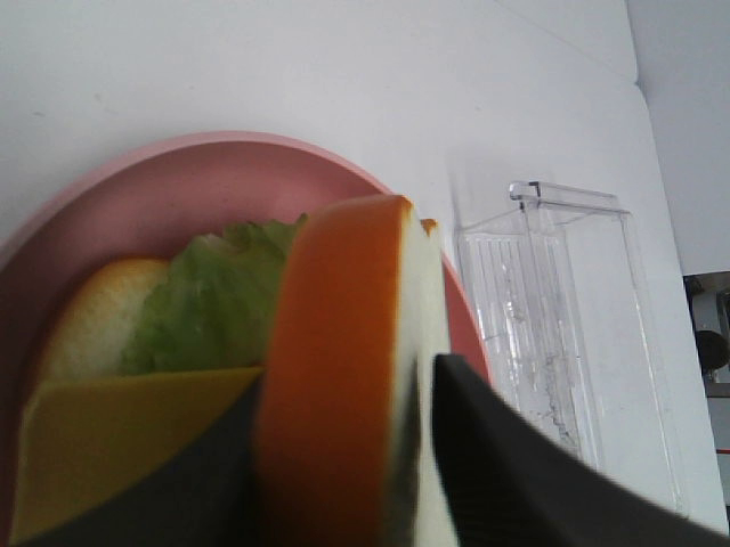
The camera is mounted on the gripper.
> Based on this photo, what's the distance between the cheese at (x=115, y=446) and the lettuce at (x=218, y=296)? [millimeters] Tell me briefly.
Somewhere around 44 mm.
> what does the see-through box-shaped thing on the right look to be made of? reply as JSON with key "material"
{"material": "clear plastic"}
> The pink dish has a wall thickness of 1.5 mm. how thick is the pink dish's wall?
The pink dish's wall is 1.5 mm thick.
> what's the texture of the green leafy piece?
ruffled and crinkly
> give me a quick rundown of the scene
A close-up view looks down on a pink round dish holding sandwich-type food, including a leafy green piece and a flat yellowish piece. A blurry piece with an orange-brown edge is right in front of the camera, next to a dark gripper part. Around the dish is a plain white surface with a clear box-shaped item on it.
